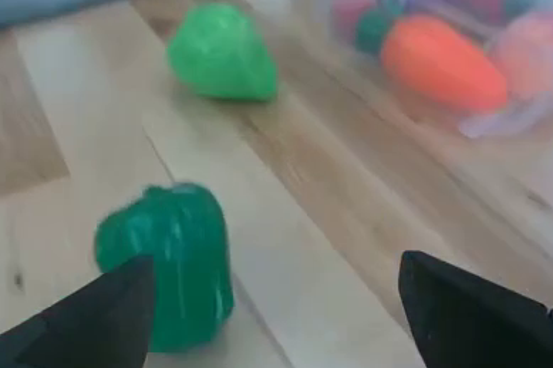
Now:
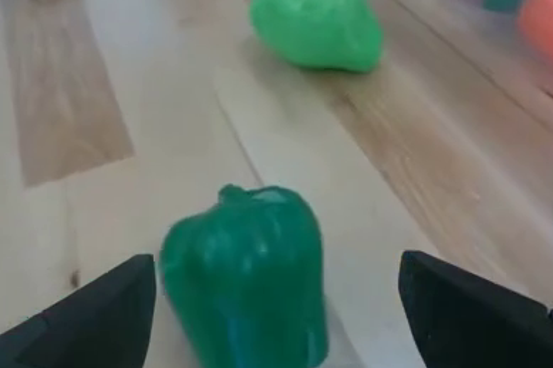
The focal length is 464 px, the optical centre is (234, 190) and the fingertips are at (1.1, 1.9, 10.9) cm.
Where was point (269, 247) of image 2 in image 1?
[182, 227]
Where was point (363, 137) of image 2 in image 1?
[264, 153]
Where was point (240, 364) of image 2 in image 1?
[163, 322]
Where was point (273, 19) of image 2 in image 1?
[186, 60]
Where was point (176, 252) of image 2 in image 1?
[108, 236]
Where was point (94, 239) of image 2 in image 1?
[34, 246]
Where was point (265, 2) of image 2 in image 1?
[179, 46]
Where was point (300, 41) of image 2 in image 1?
[209, 78]
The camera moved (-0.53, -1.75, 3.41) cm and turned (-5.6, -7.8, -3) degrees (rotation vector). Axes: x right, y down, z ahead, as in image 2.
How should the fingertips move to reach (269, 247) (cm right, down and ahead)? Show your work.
Match in image 1: (182, 227)
Lens distortion: small
Without the rotation = (182, 227) rotated by (5.6, 7.8, 3) degrees = (245, 180)
Shift in y = 180 - 247 = -67 px
Pixels from centre = 180 - 190 = -10 px
Depth = (focal length * move down - pixels from centre * move ahead) / shift = (464 * (-1.75) - (-10) * 3.41) / (-67) = (-812 - (-34.1)) / (-67) = -777.9 / (-67) = 11.6 cm
Right of the camera = (x - centre x) * depth / focal length = (269 - 234) * 11.6 / 464 = 0.9 cm
Down from the camera = (y - centre y) * depth / focal length = (247 - 190) * 11.6 / 464 = 1.4 cm
Offset = (right, down, depth) - fingertips = (0.9, 1.4, 11.6) - (1.1, 1.9, 10.9) = (-0.2, -0.5, 0.7) cm
Would the fingertips close on that exact spot? maybe
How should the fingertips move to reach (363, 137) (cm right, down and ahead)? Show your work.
Match in image 1: (264, 153)
Lens distortion: small
Without the rotation = (264, 153) rotated by (5.6, 7.8, 3) degrees = (332, 109)
Shift in x = 332 - 363 = -31 px
Pixels from centre = 332 - 234 = 98 px
Depth = (focal length * move right - pixels from centre * move ahead) / shift = (464 * (-0.53) - 98 * 3.41) / (-31) = (-245.92 - 334.18) / (-31) = -580.1 / (-31) = 18.7 cm
Right of the camera = (x - centre x) * depth / focal length = (363 - 234) * 18.7 / 464 = 5.2 cm
Down from the camera = (y - centre y) * depth / focal length = (137 - 190) * 18.7 / 464 = -2.1 cm
Offset = (right, down, depth) - fingertips = (5.2, -2.1, 18.7) - (1.1, 1.9, 10.9) = (4.1, -4.0, 7.8) cm
Would the fingertips close on that exact spot? no
